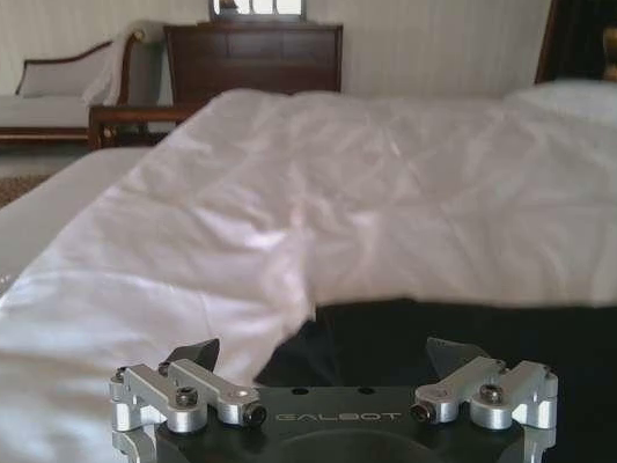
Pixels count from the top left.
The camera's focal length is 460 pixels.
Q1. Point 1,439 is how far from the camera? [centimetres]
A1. 25.8 cm

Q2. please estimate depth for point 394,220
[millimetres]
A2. 554 mm

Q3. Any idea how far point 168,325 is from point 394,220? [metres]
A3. 0.299 m

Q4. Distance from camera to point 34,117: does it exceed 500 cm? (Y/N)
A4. N

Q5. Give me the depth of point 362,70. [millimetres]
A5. 3542 mm

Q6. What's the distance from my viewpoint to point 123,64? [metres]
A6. 2.772 m

